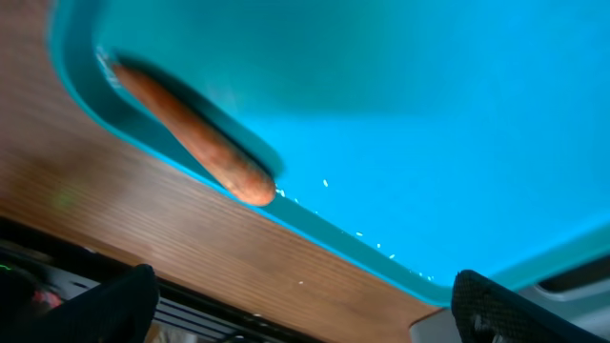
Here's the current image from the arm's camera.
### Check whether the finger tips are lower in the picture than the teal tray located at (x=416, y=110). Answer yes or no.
yes

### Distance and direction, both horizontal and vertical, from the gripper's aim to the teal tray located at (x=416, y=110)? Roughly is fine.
right 3 in, up 1 in

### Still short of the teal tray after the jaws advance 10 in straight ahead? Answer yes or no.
no

